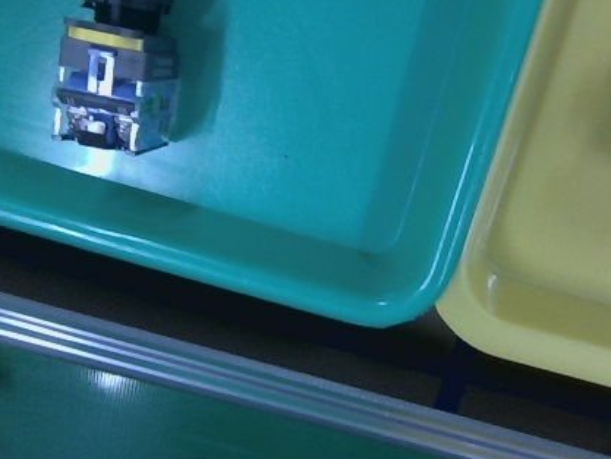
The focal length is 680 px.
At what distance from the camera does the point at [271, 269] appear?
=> Around 25.0 centimeters
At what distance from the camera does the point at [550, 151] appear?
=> Around 25.3 centimeters
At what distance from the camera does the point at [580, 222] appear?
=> Around 25.9 centimeters
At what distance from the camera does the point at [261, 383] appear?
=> Around 22.6 centimeters
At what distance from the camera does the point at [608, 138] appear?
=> Around 25.0 centimeters
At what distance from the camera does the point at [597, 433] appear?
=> Around 28.0 centimeters
